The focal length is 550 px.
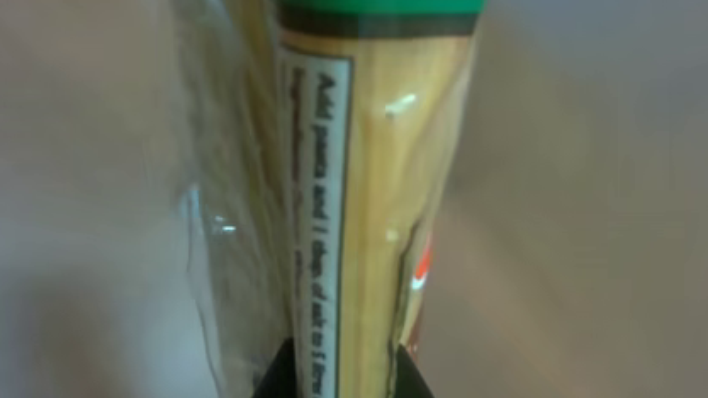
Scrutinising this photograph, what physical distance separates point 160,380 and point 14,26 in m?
0.206

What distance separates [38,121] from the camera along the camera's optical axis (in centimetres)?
28.9

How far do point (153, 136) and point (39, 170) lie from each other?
0.062m

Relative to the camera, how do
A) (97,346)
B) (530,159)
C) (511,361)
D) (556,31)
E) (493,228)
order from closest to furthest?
(97,346), (556,31), (530,159), (511,361), (493,228)

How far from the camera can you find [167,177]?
31.8 cm

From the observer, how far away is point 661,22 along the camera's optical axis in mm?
287

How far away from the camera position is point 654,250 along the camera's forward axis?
0.385m

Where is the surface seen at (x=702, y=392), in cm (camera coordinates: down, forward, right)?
(15.4, 44.6, 27.8)

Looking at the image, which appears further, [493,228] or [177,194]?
[493,228]

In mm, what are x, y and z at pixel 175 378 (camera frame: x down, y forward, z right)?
(94, 294, -94)

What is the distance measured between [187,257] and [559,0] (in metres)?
0.257

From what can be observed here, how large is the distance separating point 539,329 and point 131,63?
357mm

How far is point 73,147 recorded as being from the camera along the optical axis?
0.295 meters

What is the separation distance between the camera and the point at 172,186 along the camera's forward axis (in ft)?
1.045

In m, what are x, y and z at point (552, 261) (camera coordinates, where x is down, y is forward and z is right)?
(0.049, 0.448, 0.160)

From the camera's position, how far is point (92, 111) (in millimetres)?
305

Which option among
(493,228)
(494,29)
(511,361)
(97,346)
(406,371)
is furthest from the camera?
(493,228)

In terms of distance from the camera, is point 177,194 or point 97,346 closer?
point 97,346

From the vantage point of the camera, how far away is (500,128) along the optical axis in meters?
0.392

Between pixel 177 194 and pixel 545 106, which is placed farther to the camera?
pixel 545 106

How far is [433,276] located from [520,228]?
3.63 inches

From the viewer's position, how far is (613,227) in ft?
1.284

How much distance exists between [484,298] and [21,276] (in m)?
0.306
